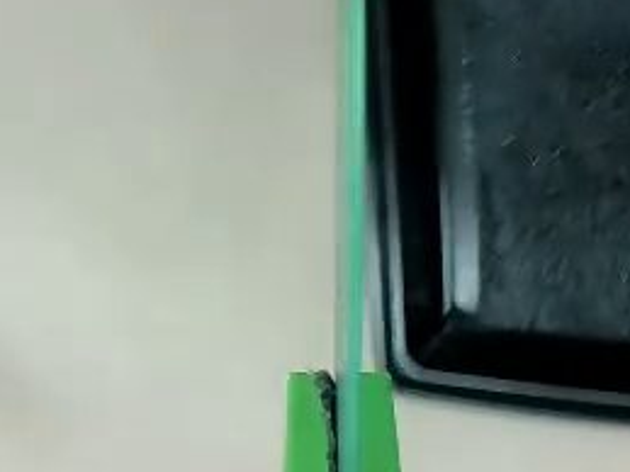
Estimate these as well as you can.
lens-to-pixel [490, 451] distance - 298 mm.
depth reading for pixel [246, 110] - 308 mm.
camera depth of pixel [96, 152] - 347 mm.
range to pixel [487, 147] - 256 mm.
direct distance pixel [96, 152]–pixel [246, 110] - 77 mm.
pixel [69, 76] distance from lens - 344 mm.
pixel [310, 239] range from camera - 309 mm.
